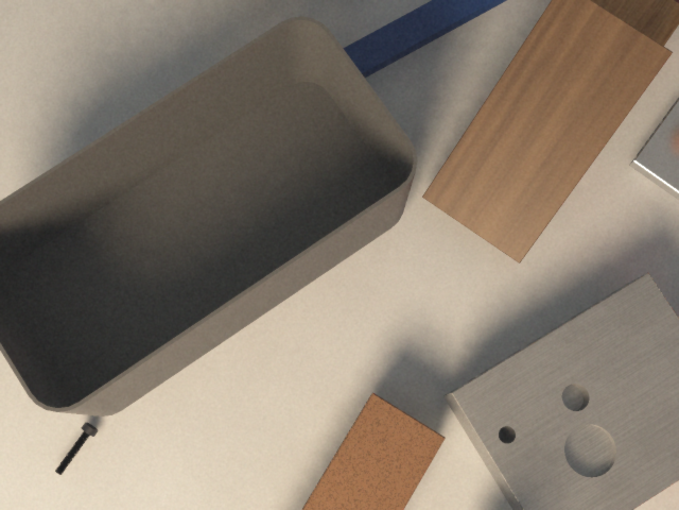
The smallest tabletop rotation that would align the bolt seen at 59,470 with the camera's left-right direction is 55°.
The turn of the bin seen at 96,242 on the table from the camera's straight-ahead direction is 54°.
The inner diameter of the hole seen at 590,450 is 1.1in.
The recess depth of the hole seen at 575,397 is 0.5in.
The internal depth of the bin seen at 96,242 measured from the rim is 3.6in.
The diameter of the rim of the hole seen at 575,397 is 0.6in.
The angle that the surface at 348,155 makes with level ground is 0°.
